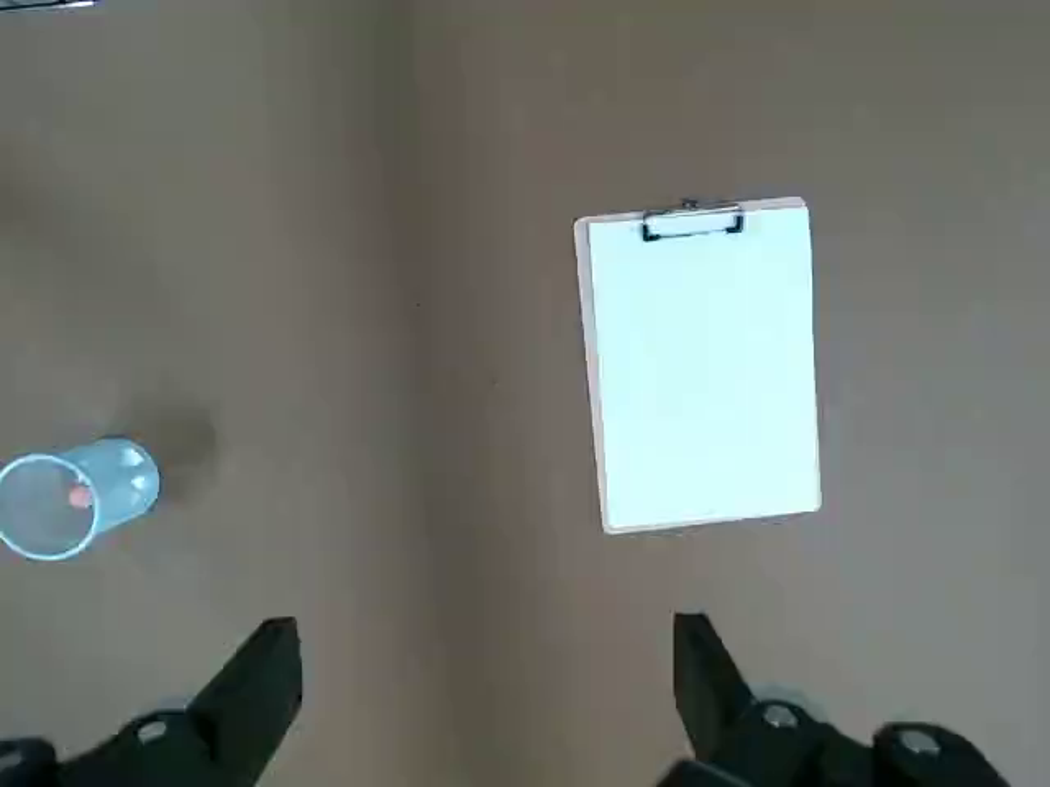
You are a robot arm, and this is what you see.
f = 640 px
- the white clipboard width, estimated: 0.220 meters
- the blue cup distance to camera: 0.565 meters
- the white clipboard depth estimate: 0.609 meters
